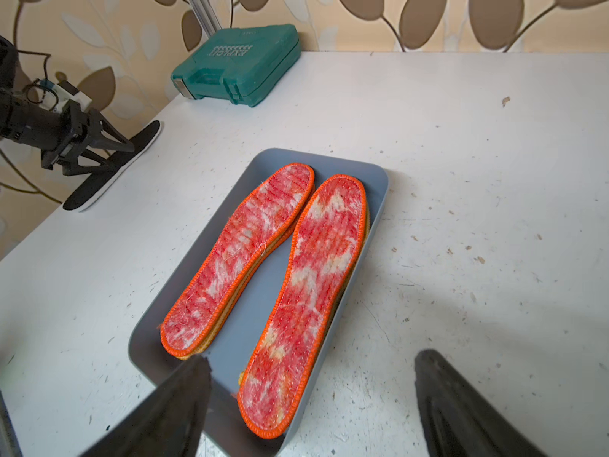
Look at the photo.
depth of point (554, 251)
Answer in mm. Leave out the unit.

224

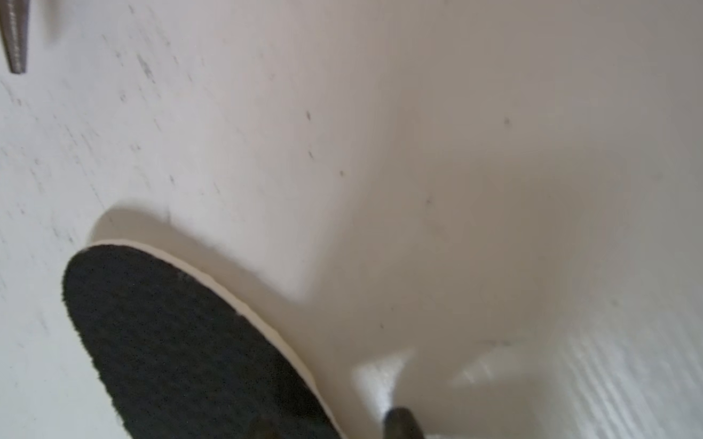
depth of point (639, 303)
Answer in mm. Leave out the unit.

77

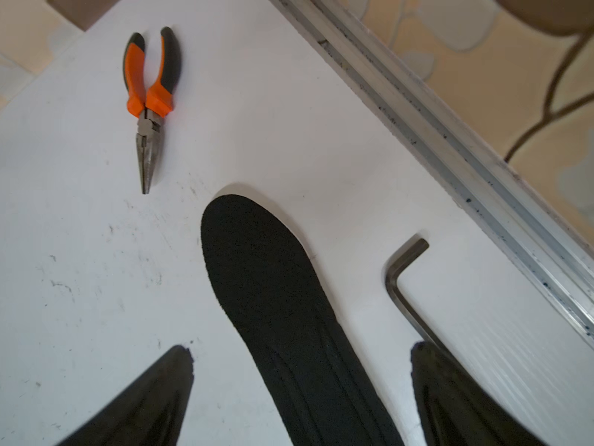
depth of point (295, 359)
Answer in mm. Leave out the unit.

183

